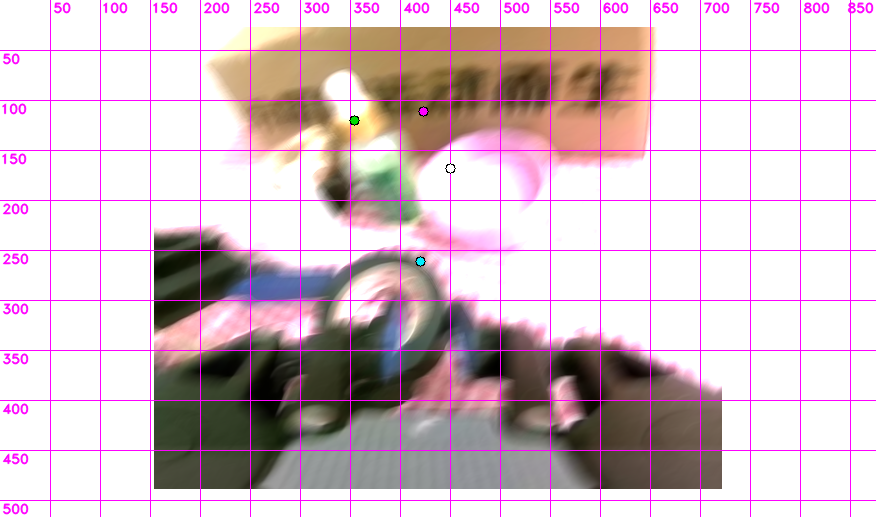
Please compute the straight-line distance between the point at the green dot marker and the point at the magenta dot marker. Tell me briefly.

roughly 0.060 m

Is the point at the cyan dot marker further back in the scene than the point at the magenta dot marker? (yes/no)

no

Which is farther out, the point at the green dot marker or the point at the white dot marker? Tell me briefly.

The point at the white dot marker.

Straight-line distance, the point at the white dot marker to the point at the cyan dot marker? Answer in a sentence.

I'd say 0.087 m.

